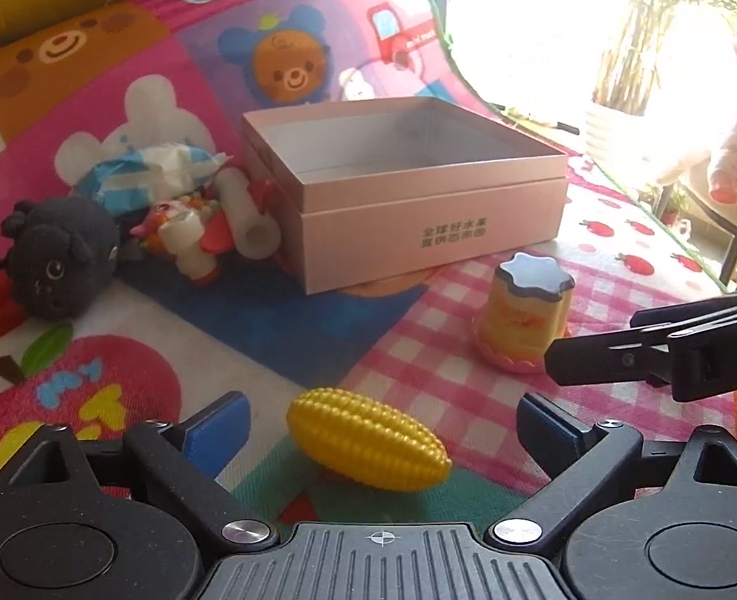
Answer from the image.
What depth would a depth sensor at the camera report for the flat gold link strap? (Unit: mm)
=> I can't find the flat gold link strap in this picture.
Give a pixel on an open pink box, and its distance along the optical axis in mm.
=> x=411, y=187, 255 millimeters
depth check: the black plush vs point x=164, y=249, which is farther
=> point x=164, y=249
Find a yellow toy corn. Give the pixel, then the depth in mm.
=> x=368, y=439, 146 millimeters
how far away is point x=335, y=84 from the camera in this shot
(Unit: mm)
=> 471 millimeters
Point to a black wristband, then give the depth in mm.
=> I don't see a black wristband.
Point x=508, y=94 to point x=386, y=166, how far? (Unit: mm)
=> 2227 millimeters
